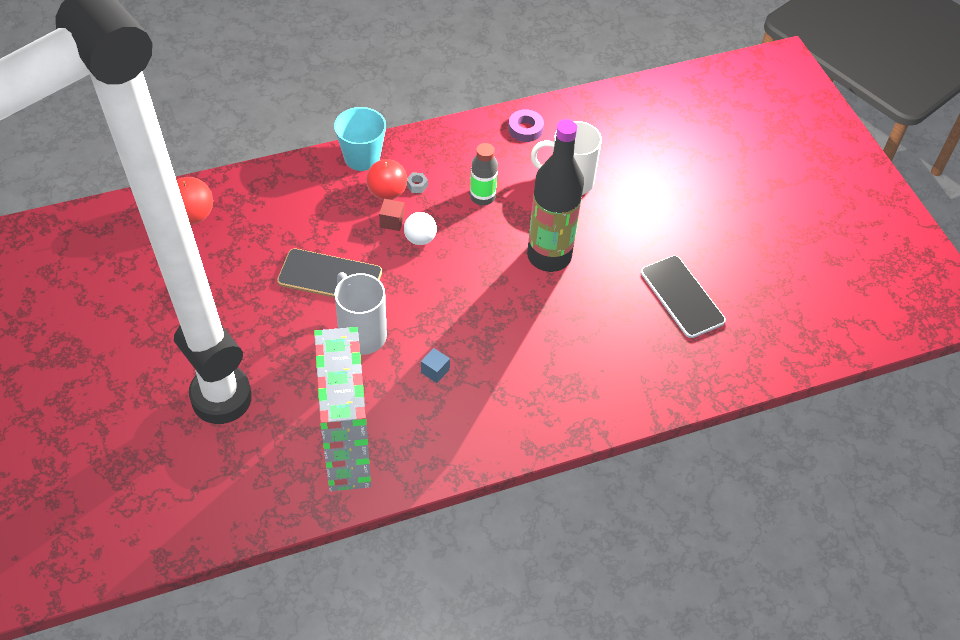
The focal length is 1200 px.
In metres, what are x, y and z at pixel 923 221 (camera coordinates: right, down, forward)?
(0.774, -0.172, 2.099)

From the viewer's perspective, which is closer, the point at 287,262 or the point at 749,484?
the point at 287,262

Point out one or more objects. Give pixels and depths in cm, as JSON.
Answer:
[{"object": "bottle", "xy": [483, 175], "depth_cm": 201.8}, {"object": "phone", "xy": [319, 271], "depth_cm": 197.2}]

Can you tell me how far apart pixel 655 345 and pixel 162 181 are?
86.3cm

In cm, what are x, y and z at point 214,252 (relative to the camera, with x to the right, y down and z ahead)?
(-44.1, -11.2, 199.7)

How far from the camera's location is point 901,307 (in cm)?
198.7

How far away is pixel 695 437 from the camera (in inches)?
105.01

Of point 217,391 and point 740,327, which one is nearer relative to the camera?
point 217,391

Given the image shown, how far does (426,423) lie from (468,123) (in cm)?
63.9

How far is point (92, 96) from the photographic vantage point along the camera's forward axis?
10.528ft

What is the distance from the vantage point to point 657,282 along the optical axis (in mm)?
1987

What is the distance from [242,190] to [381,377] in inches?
18.02

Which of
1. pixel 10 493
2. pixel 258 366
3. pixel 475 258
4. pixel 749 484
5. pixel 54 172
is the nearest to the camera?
pixel 10 493

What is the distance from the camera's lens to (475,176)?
6.656ft

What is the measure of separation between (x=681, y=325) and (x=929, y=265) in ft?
1.515

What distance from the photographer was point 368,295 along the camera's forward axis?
1884 millimetres

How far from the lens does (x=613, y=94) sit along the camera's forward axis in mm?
2253

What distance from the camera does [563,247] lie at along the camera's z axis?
195.5cm
